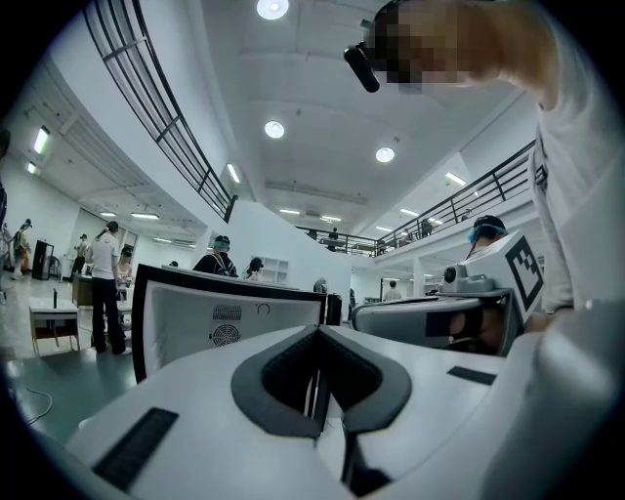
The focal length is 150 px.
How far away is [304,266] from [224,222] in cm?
263.4

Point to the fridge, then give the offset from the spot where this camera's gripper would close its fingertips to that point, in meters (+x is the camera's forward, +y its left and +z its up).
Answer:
[186,327], offset (0.192, 0.362, -0.151)

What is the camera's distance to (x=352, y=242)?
632.9cm

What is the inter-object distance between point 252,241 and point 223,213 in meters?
1.305

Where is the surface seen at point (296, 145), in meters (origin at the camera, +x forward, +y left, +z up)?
(4.171, 0.627, 3.472)

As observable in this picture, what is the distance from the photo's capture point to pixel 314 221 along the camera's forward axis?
324.42 inches

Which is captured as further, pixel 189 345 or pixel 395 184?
pixel 395 184

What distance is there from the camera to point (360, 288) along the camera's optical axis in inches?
262.71

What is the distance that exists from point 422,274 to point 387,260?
1.742 m

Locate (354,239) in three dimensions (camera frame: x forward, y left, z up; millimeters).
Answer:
(6410, -1735, 584)

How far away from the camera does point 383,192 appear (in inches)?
223.65

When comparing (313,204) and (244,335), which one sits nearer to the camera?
(244,335)

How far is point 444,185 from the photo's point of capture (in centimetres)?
432.2

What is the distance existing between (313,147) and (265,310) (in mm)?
5182

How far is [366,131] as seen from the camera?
341.4cm

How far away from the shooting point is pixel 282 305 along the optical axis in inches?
19.09

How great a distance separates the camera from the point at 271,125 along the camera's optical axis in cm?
294.4

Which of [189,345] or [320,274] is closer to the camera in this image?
[189,345]
